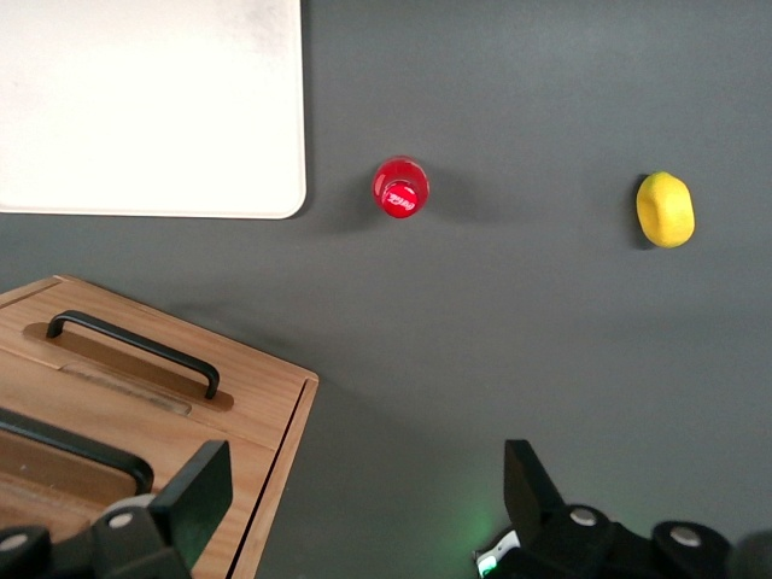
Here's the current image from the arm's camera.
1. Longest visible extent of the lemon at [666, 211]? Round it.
8 cm.
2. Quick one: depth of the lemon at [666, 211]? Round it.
48 cm.
